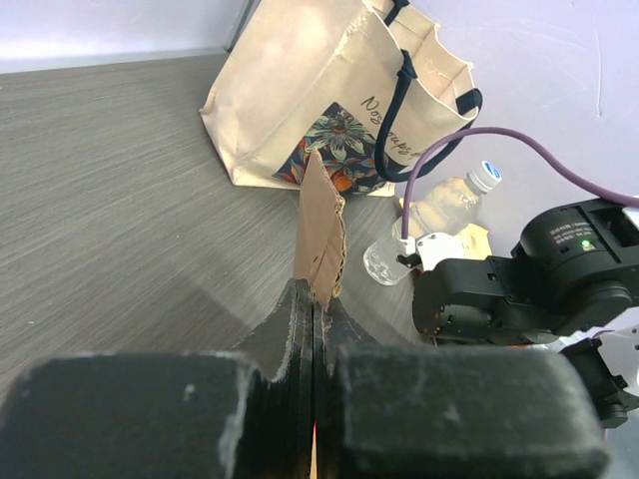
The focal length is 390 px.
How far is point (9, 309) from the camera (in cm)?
28.9
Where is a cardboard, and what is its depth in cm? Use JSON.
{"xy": [320, 248], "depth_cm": 12.9}
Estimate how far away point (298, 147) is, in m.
0.516
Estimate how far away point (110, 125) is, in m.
0.462
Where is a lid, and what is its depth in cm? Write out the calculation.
Position in the image: (486, 177)
Endpoints: (476, 185), (494, 167)
Apparent size = √((494 − 476)² + (185 − 167)²) = 25 px
Real size ≈ 2.8 cm
Depth = focal length × real size ÷ apparent size = 390 × 2.8 ÷ 25 = 43.7 cm
